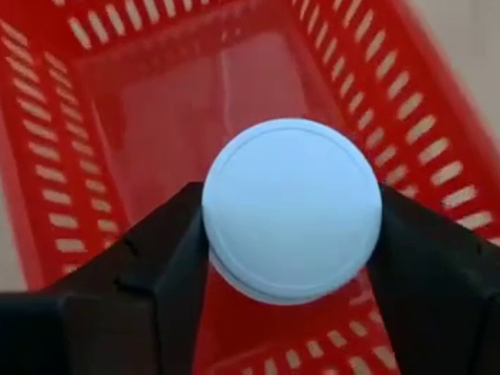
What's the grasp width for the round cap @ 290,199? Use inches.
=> About 1.4 inches
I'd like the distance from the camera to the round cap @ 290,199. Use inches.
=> About 3.5 inches
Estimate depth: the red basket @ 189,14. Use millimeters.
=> About 181 millimeters
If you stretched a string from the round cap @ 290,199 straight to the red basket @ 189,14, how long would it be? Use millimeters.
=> About 112 millimeters
